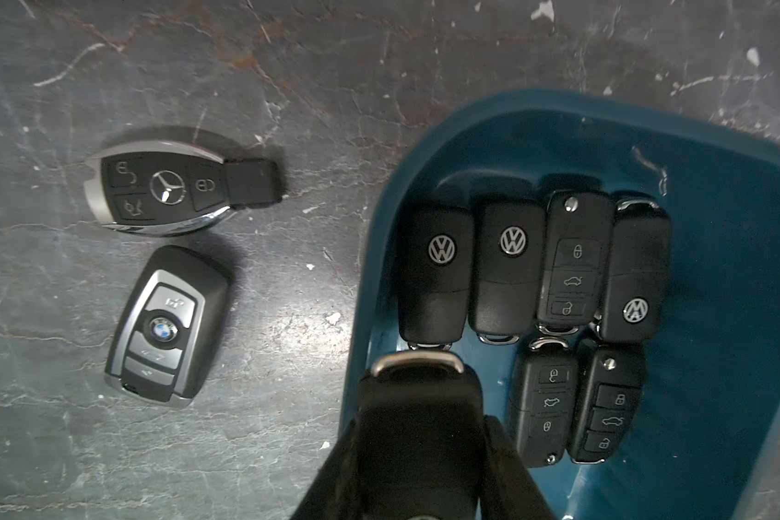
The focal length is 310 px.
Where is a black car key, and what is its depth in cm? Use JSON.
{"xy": [612, 365], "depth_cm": 15.6}
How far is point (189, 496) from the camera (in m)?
0.173
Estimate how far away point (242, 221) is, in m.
0.146
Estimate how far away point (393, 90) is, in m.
0.140
